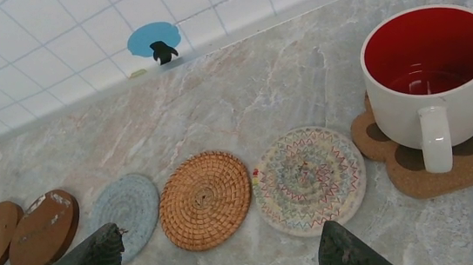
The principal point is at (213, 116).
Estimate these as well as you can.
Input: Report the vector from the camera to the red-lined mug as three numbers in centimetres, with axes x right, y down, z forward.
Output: (18.1, -5.1, 28.9)
